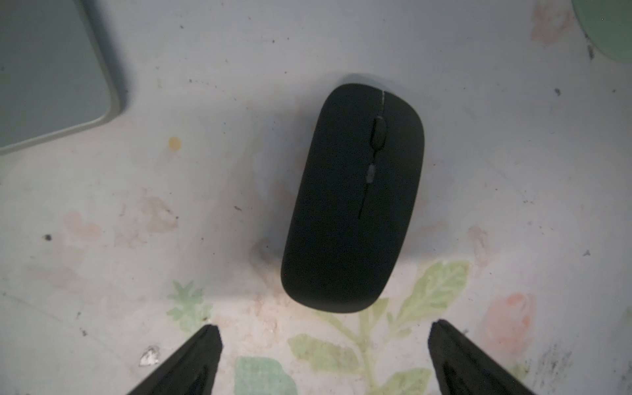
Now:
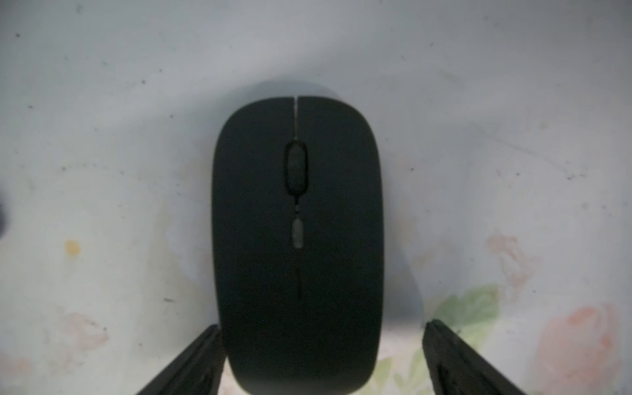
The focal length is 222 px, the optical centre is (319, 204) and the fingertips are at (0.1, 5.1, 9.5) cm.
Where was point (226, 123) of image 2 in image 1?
[330, 91]
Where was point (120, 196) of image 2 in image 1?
[227, 116]
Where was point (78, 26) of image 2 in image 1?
out of view
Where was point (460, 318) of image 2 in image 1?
[441, 280]
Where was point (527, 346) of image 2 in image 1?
[479, 312]
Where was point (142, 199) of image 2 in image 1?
[244, 124]
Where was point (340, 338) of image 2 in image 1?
[371, 259]
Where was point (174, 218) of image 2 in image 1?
[263, 146]
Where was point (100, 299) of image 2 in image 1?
[182, 192]
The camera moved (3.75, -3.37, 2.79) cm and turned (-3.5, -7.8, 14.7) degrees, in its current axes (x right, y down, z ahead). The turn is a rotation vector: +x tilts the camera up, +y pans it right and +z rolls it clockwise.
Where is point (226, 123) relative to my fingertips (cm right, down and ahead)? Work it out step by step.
Same point in image 1: (330, 91)
Lens distortion: small
With the camera's turn undone = (330, 91) rotated by (3.5, 7.8, -14.7) degrees = (329, 70)
Parallax in x = 329 - 226 = 103 px
Pixels from centre = 329 - 319 = 10 px
Depth = (focal length * move right - pixels from centre * move ahead) / parallax = (222 * 3.75 - 10 * 2.79) / 103 = (832.5 - 27.9) / 103 = 804.6 / 103 = 7.8 cm
Right of the camera ≈ -3.3 cm
Down from the camera ≈ -2.7 cm
From the fingertips = (right, down, depth) - fingertips = (-3.3, -2.7, 7.8) - (0.1, 5.1, 9.5) = (-3.4, -7.8, -1.7) cm
Between the fingers? no
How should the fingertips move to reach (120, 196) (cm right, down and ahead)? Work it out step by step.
Same point in image 1: (227, 116)
Lens distortion: small
With the camera's turn undone = (227, 116) rotated by (3.5, 7.8, -14.7) degrees = (239, 127)
Parallax in x = 239 - 120 = 119 px
Pixels from centre = 239 - 319 = -80 px
Depth = (focal length * move right - pixels from centre * move ahead) / parallax = (222 * 3.75 - (-80) * 2.79) / 119 = (832.5 - (-223.2)) / 119 = 1055.7 / 119 = 8.9 cm
Right of the camera = (x - centre x) * depth / focal length = (120 - 319) * 8.9 / 222 = -8.0 cm
Down from the camera = (y - centre y) * depth / focal length = (196 - 204) * 8.9 / 222 = -0.3 cm
From the fingertips = (right, down, depth) - fingertips = (-8.0, -0.3, 8.9) - (0.1, 5.1, 9.5) = (-8.1, -5.4, -0.6) cm
Between the fingers? no
